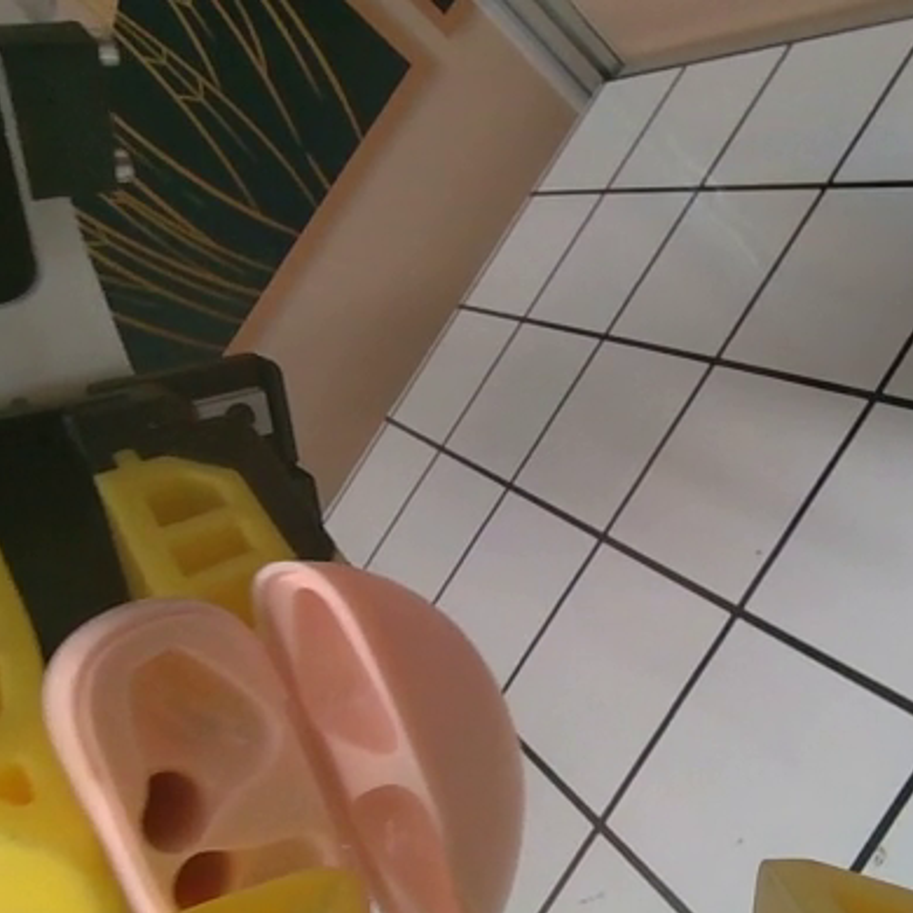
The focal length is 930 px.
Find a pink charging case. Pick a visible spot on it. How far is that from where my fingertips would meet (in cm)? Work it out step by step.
Where the fingertips would meet: pixel (558, 912), depth: about 9.3 cm
Pink charging case: pixel (270, 750), depth: about 9.9 cm
Ahead = object depth - fingertip depth = 9.9 - 9.3 = 0.6 cm
Right of the fingertips: about -3.1 cm
Down from the fingertips: about -1.5 cm
Distance = sqrt(ahead^2 + right^2 + down^2) = sqrt(0.6^2 + (-3.1)^2 + (-1.5)^2) = 3.5 cm
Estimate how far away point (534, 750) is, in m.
0.412
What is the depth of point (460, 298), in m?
0.699
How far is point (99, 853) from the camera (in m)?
0.096
